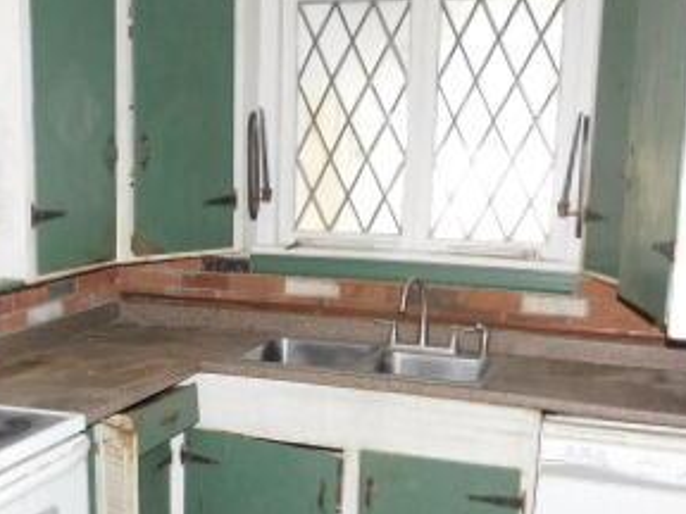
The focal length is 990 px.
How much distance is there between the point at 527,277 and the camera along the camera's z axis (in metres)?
3.31

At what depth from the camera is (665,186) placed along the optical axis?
8.07ft

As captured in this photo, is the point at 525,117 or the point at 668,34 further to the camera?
the point at 525,117

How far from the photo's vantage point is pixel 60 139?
283 centimetres

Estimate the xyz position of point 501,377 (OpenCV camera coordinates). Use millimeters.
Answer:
(466, 364, 3034)

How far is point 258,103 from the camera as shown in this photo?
3.54 meters

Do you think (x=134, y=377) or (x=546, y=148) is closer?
(x=134, y=377)

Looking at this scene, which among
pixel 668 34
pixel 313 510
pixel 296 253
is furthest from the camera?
pixel 296 253

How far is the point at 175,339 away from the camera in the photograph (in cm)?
344

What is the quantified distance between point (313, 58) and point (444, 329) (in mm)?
1049

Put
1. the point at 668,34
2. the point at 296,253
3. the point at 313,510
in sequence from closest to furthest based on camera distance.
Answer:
1. the point at 668,34
2. the point at 313,510
3. the point at 296,253

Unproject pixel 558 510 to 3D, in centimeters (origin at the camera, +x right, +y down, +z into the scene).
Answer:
(59, 71, 279)

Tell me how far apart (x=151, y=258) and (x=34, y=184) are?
0.63 m

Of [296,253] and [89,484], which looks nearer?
[89,484]

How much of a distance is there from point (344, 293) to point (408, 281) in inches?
10.0

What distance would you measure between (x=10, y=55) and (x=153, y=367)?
0.99 m

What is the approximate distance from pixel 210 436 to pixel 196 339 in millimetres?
489

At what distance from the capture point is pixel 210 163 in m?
3.40

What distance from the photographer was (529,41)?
11.1 ft

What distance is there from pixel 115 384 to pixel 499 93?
62.4 inches

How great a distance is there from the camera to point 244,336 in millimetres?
3515

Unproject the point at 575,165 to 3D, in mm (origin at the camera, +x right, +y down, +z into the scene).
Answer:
(714, -276, 3293)

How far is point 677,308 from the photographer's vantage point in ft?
7.52
